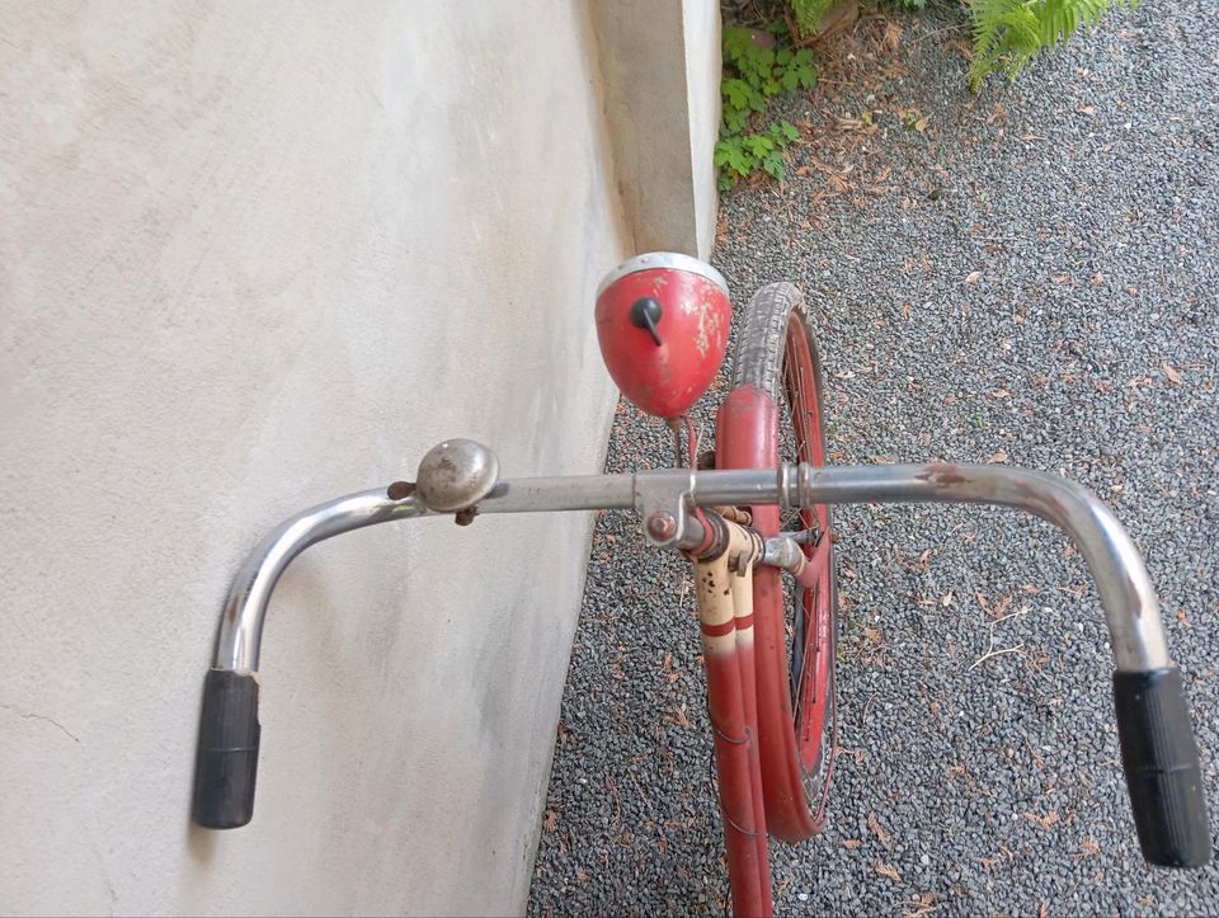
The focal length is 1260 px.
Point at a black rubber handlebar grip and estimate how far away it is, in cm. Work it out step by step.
Location: (1162, 768)
Edges: (1144, 672), (1180, 865)
Apparent size = sqrt((1180 - 1144)**2 + (865 - 672)**2) = 196 px
Real size ~ 10.6 cm
Distance from the camera = focal length * real size / apparent size = 1260 * 10.6 / 196 = 68.1 cm
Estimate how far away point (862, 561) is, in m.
1.546
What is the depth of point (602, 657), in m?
1.516
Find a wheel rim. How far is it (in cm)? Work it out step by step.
Location: (824, 594)
Edges: (794, 312), (820, 808)
Apparent size = sqrt((820 - 794)**2 + (808 - 312)**2) = 497 px
Real size ~ 55.4 cm
Distance from the camera = focal length * real size / apparent size = 1260 * 55.4 / 497 = 140.5 cm
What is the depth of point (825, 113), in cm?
203.7
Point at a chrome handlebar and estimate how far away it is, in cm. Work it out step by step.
Location: (674, 525)
Edges: (240, 570), (1162, 624)
Apparent size = sqrt((1162 - 240)**2 + (624 - 570)**2) = 924 px
Real size ~ 54.1 cm
Distance from the camera = focal length * real size / apparent size = 1260 * 54.1 / 924 = 73.8 cm
